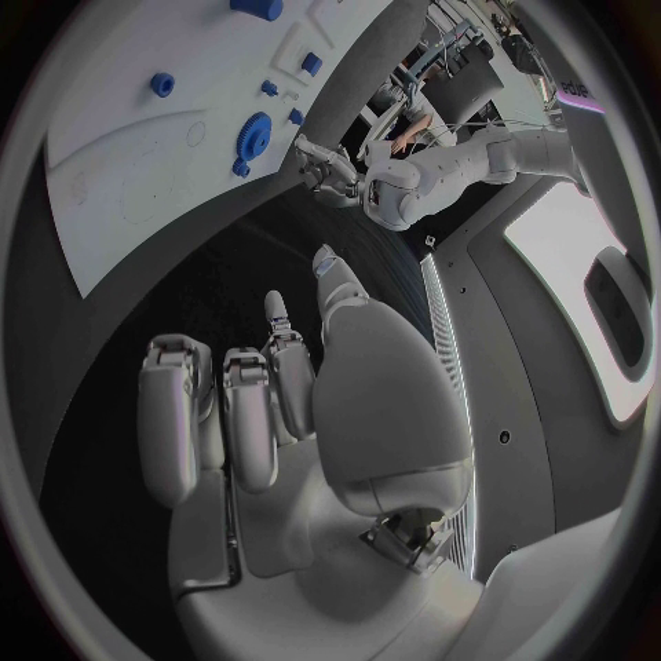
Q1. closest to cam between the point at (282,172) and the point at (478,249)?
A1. point at (282,172)

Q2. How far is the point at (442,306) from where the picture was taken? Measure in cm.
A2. 207.9

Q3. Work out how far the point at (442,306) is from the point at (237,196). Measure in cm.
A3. 244.1

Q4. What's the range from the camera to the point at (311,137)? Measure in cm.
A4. 37.6

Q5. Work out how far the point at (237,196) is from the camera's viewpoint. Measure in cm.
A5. 29.0

